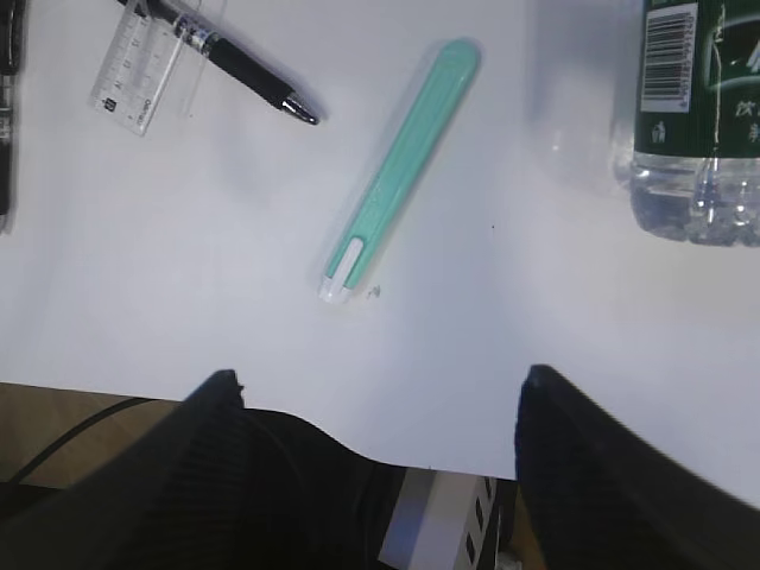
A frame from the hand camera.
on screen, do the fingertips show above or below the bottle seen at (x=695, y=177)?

below

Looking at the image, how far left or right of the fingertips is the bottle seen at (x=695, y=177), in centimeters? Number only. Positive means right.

10.1

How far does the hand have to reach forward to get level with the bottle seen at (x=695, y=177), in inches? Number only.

3.0

